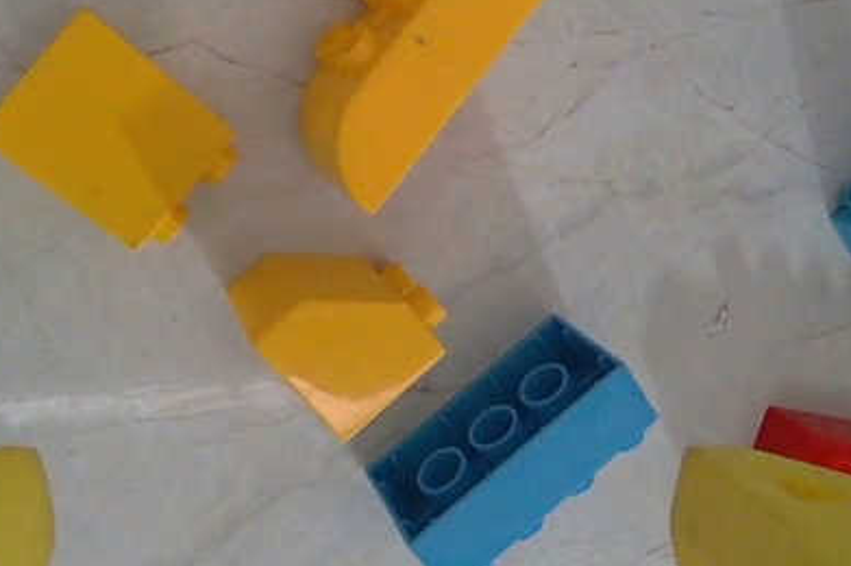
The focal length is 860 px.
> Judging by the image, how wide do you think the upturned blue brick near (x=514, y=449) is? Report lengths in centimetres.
3.6 cm.
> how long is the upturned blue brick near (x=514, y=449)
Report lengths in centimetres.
6.3 cm.
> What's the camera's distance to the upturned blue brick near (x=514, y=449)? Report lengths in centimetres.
20.0 cm.
